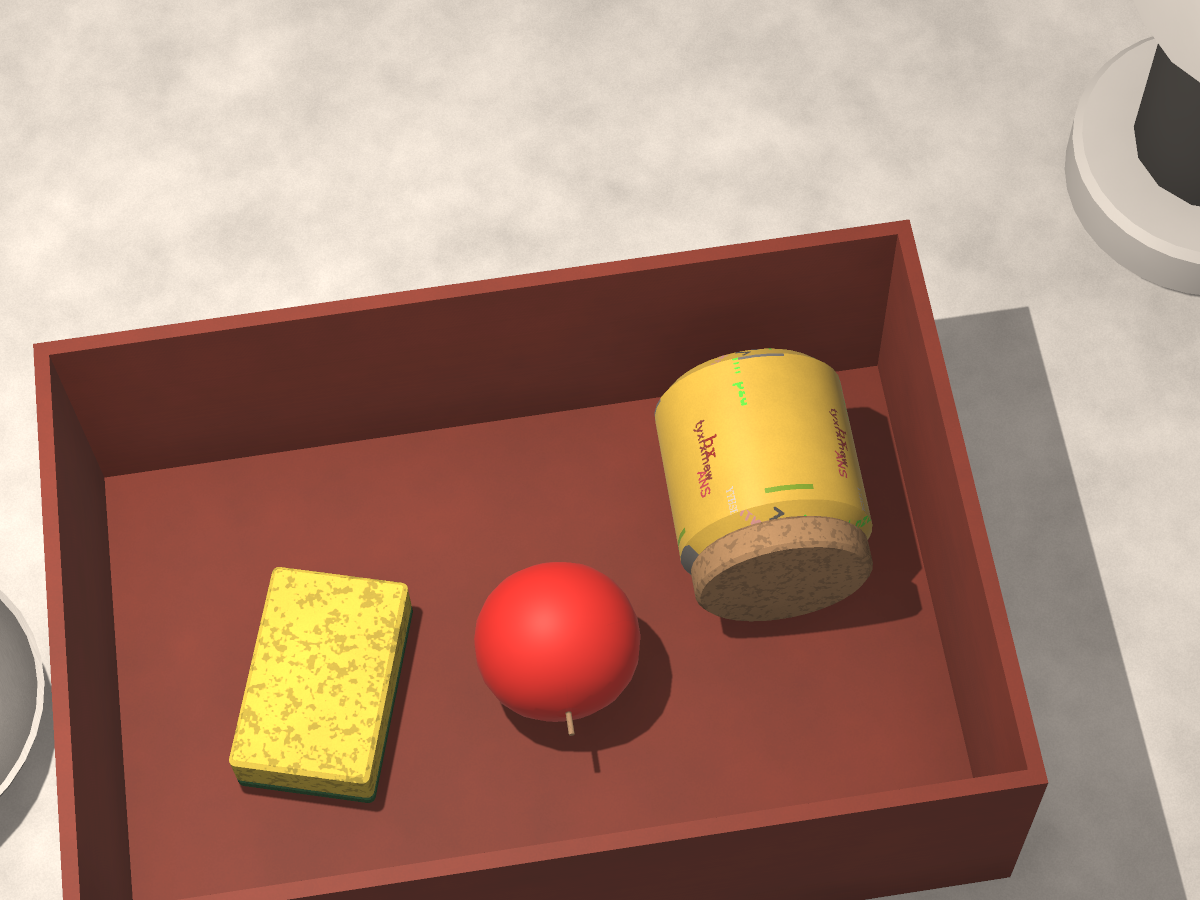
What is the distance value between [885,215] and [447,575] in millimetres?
284

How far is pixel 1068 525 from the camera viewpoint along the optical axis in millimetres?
1142

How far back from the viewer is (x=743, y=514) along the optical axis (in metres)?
1.056

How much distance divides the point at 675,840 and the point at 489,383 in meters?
0.269

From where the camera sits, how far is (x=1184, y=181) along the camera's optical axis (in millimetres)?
1168

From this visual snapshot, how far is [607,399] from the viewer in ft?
3.833

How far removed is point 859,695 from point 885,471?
0.368ft

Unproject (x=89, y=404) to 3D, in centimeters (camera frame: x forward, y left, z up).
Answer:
(110.0, 22.6, 2.0)

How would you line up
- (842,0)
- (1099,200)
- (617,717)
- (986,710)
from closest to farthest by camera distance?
(986,710), (617,717), (1099,200), (842,0)

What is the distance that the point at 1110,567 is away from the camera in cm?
113.2

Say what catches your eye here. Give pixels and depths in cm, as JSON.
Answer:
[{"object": "sponge", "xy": [322, 685], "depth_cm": 108.1}]

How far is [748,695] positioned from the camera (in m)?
1.105

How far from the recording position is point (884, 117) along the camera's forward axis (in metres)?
1.247

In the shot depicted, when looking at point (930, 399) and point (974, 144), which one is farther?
point (974, 144)

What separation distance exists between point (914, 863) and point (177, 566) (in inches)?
14.25

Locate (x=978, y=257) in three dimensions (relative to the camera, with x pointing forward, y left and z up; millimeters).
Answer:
(1208, -184, 93)

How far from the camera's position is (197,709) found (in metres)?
1.108

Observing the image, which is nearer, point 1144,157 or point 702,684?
point 702,684
